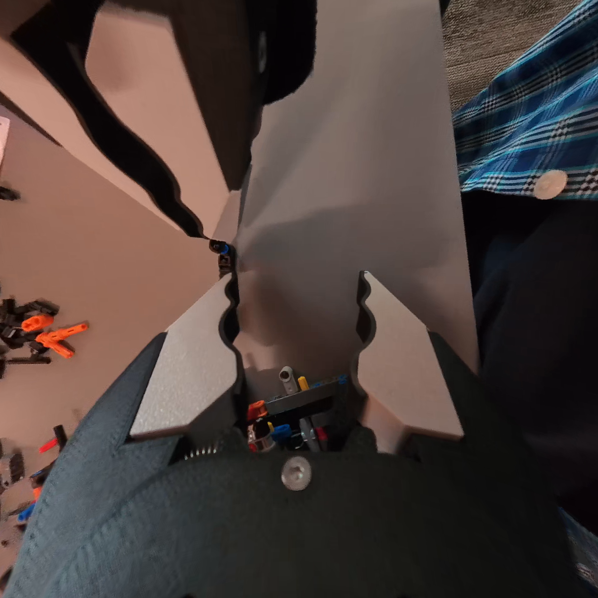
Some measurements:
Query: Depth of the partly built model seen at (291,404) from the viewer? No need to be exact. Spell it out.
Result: fifteen centimetres
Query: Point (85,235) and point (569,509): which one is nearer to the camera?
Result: point (569,509)
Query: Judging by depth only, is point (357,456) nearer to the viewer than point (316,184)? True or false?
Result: true
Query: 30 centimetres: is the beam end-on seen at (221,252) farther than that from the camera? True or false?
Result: false
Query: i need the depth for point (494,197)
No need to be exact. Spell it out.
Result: fourteen centimetres
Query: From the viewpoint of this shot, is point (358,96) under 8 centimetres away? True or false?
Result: false
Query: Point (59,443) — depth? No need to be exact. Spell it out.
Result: seventeen centimetres
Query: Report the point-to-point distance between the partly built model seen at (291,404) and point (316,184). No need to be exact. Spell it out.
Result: thirteen centimetres
